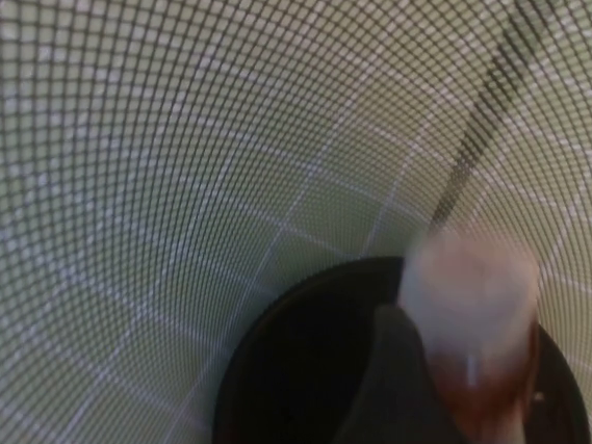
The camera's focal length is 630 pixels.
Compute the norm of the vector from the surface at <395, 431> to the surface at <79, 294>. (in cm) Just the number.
39
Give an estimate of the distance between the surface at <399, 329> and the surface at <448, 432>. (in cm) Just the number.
3
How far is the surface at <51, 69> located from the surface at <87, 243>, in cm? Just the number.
14
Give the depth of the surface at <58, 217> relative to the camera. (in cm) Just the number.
45
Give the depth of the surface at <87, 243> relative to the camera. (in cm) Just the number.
44
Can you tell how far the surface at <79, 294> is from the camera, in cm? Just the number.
43
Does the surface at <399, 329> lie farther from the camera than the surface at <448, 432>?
yes
